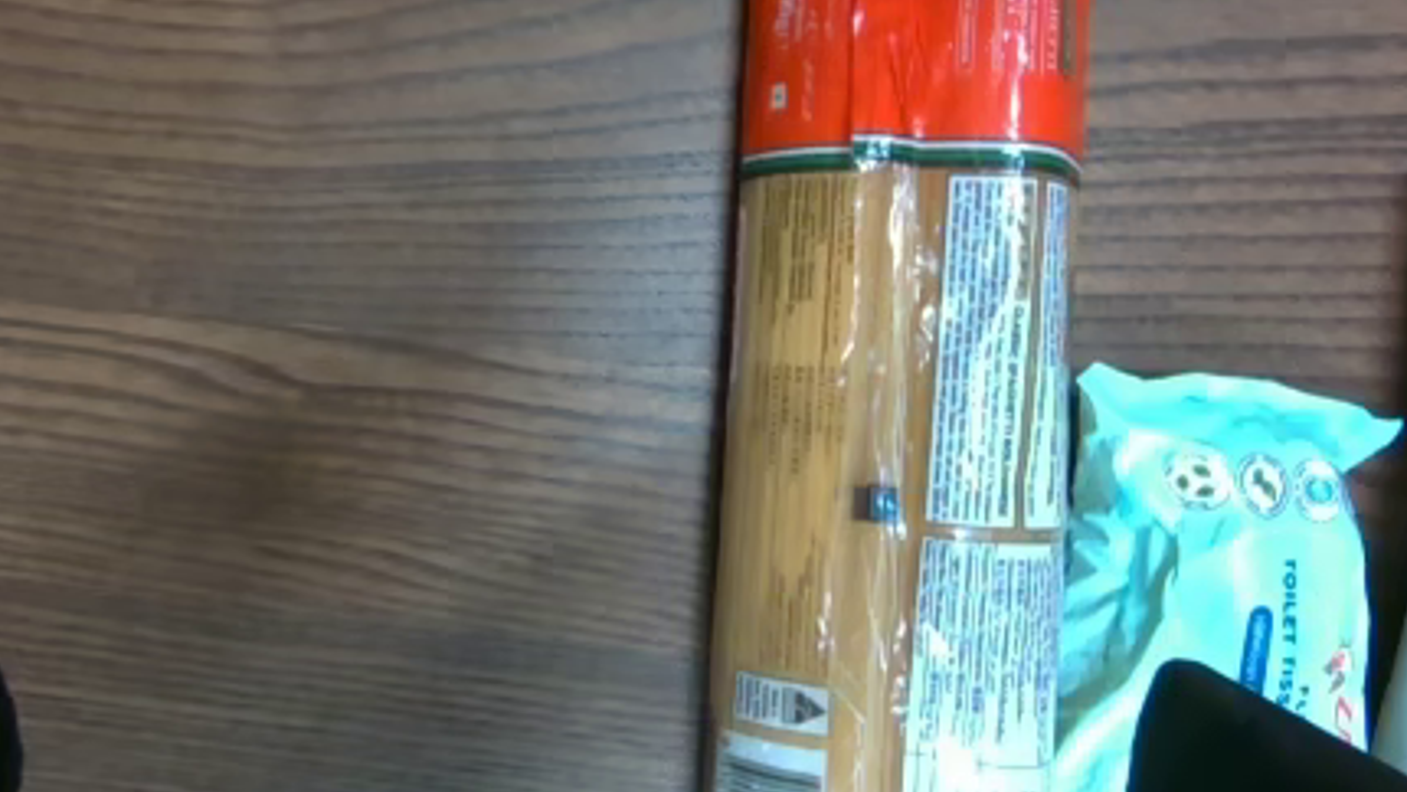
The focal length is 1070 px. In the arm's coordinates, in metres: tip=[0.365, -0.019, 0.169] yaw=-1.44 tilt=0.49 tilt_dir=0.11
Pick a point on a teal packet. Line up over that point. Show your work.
Teal packet: at (1218, 558)
Spot straight below the gripper: (543, 503)
Gap right in the picture ≈ 0.154 m
Gap up in the picture ≈ -0.008 m
Picture right, in the arm's axes = (cos(yaw), sin(yaw)) = (cos(-1.44), sin(-1.44)) = (0.130, -0.991)
Picture up, in the arm's axes = (-sin(yaw), cos(yaw)) = (0.991, 0.130)
Move = gap right × picture right + gap up × picture up = 0.154 × (0.130, -0.991) + (-0.008) × (0.991, 0.130) = (0.012, -0.154) m
Target = tip + move = (0.365, -0.019) + (0.012, -0.154) = (0.377, -0.173) m
Distance to move = √(0.012² + (-0.154)²) = 0.154 m
Lined up before the move (within 0.02 m)? 0.154 ≥ 0.02, so no
